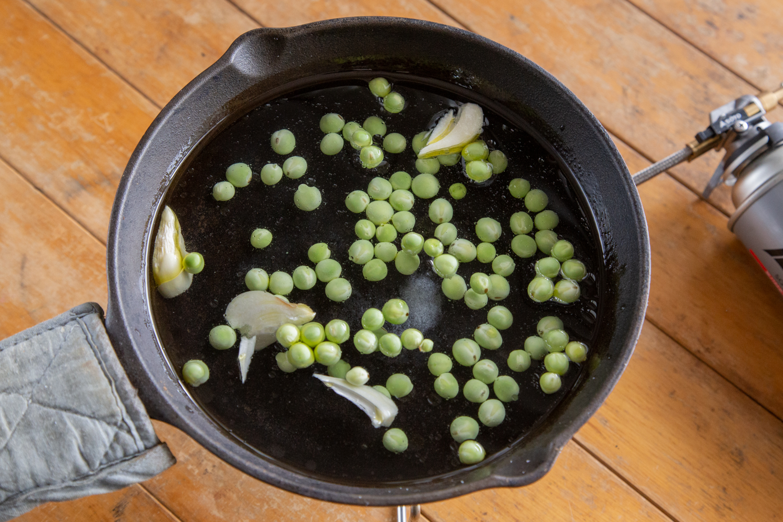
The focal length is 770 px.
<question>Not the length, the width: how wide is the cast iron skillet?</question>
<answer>20.5 centimeters</answer>
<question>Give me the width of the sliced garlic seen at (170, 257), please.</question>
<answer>1.4 centimeters</answer>
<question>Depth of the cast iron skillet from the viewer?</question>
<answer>31.9 centimeters</answer>
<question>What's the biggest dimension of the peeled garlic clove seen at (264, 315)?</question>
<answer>3.5 centimeters</answer>
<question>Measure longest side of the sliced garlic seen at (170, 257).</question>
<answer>3.6 centimeters</answer>
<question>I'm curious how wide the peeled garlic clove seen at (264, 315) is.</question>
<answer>2.2 centimeters</answer>
